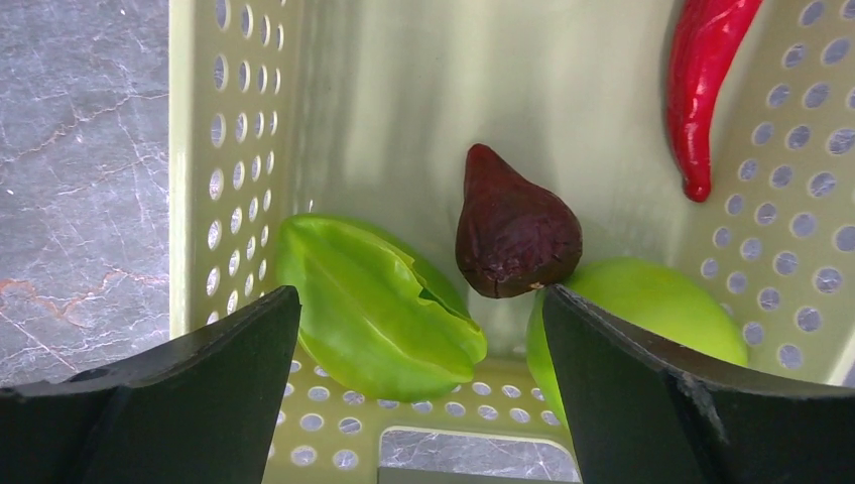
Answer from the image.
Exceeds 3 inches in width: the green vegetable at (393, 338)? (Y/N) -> N
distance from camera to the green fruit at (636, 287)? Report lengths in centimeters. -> 15.9 centimeters
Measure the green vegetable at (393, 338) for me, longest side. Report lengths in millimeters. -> 89 millimeters
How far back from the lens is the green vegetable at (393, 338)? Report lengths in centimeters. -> 15.6 centimeters
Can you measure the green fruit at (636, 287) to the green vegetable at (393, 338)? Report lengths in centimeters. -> 9.0 centimeters
